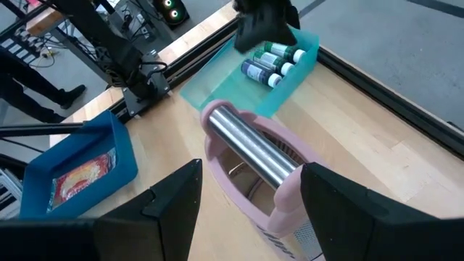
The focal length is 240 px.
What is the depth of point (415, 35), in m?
1.432
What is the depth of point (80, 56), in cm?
163.4
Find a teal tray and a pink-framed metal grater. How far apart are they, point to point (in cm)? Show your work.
Teal tray: at (220, 82), depth ≈ 57.0 cm
Pink-framed metal grater: at (257, 153), depth ≈ 17.6 cm
Difference in the image plane ≈ 13.8 cm
Depth difference = 57.0 - 17.6 = 39.4 cm
Distance = sqrt(difference in the image plane^2 + depth difference^2) = sqrt(13.8^2 + 39.4^2) = 41.7 cm
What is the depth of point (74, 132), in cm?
57.5
